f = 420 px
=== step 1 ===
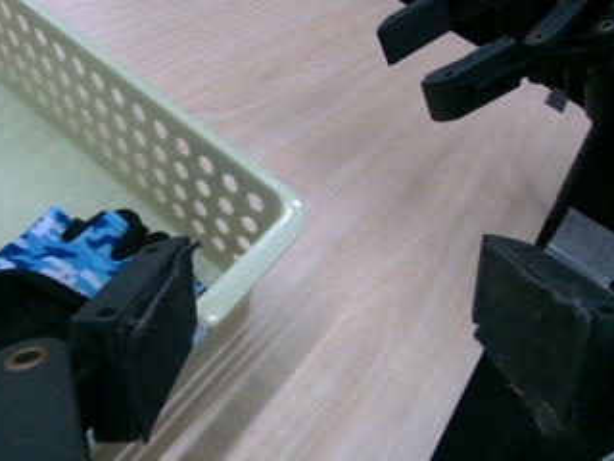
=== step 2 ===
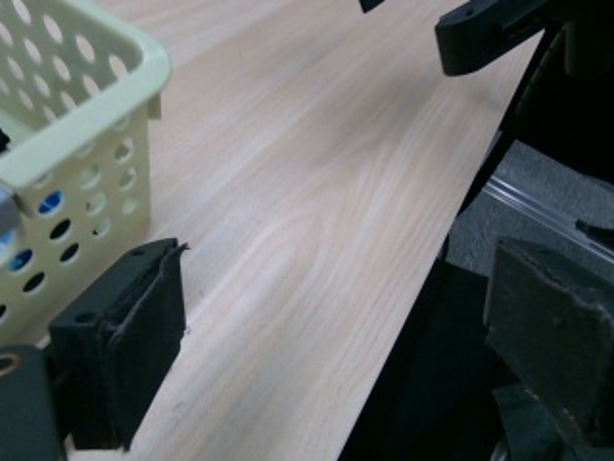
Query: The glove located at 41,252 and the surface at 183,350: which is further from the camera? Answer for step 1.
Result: the glove located at 41,252
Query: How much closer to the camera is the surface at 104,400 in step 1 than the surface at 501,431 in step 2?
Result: 8.2 inches
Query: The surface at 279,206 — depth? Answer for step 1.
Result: approximately 6.8 inches
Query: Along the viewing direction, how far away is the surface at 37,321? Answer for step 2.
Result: approximately 6.1 inches
